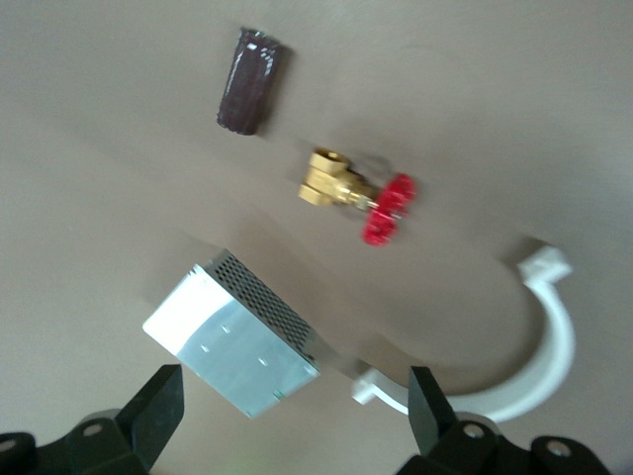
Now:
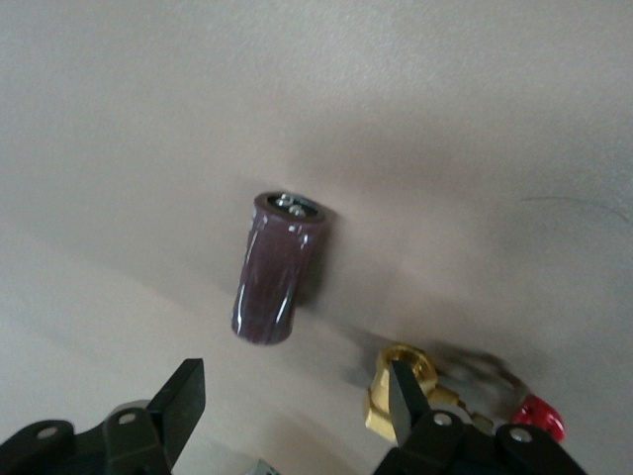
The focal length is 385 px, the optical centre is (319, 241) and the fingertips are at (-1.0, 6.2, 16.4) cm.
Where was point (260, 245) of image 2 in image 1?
[242, 58]
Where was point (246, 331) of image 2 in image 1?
[227, 120]
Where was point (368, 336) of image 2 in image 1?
[306, 144]
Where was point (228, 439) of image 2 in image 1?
[201, 232]
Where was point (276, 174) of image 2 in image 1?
[255, 18]
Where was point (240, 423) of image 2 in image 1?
[212, 217]
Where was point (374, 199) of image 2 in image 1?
[317, 41]
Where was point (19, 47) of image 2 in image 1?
out of view
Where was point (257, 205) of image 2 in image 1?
[242, 31]
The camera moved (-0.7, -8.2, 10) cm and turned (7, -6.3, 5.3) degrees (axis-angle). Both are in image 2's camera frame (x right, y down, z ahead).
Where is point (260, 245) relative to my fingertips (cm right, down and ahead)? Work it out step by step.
Same point in image 1: (242, 58)
Lens distortion: small
Without the rotation = (242, 58) rotated by (-7, 6.3, -5.3) degrees = (274, 121)
Disparity in y = 121 − 245 = -124 px
Pixels from centre = 121 − 241 = -120 px
Depth = (focal length × move down − pixels from centre × move ahead) ÷ disparity = (385 × (-8.2) − (-120) × 10) ÷ (-124) = (-3157 − (-1200)) ÷ (-124) = -1957 ÷ (-124) = 15.8 cm
Right of the camera = (x − centre x) × depth ÷ focal length = (260 − 319) × 15.8 ÷ 385 = -2.4 cm
Down from the camera = (y − centre y) × depth ÷ focal length = (245 − 241) × 15.8 ÷ 385 = 0.2 cm
From the fingertips = (right, down, depth) − fingertips = (-2.4, 0.2, 15.8) − (-1.0, 6.2, 16.4) = (-1.4, -6.0, -0.6) cm
Between the fingers? no
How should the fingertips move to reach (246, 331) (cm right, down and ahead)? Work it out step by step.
Same point in image 1: (227, 120)
Lens distortion: small
Without the rotation = (227, 120) rotated by (-7, 6.3, -5.3) degrees = (265, 178)
Disparity in y = 178 − 331 = -153 px
Pixels from centre = 178 − 241 = -63 px
Depth = (focal length × move down − pixels from centre × move ahead) ÷ disparity = (385 × (-8.2) − (-63) × 10) ÷ (-153) = (-3157 − (-630)) ÷ (-153) = -2527 ÷ (-153) = 16.5 cm
Right of the camera = (x − centre x) × depth ÷ focal length = (246 − 319) × 16.5 ÷ 385 = -3.1 cm
Down from the camera = (y − centre y) × depth ÷ focal length = (331 − 241) × 16.5 ÷ 385 = 3.9 cm
From the fingertips = (right, down, depth) − fingertips = (-3.1, 3.9, 16.5) − (-1.0, 6.2, 16.4) = (-2.1, -2.3, 0.1) cm
Between the fingers? no
